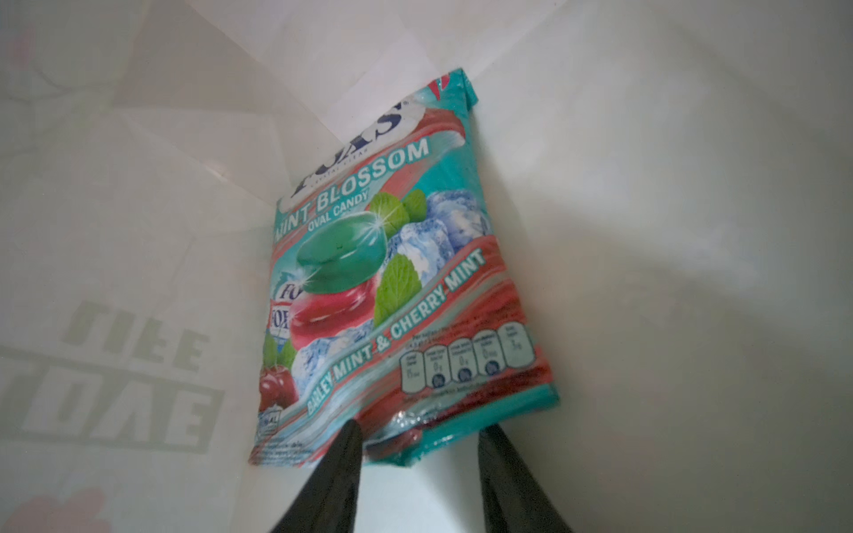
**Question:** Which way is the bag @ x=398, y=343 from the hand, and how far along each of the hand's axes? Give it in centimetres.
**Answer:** 0.9cm left, 1.6cm up and 2.2cm forward in the hand's frame.

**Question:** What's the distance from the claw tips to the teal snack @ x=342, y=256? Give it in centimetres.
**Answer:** Around 7.4cm to the teal snack @ x=342, y=256.

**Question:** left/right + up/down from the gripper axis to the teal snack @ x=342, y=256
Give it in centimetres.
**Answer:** The sideways and vertical offset from the gripper's axis to the teal snack @ x=342, y=256 is 3.5cm left and 3.3cm up.

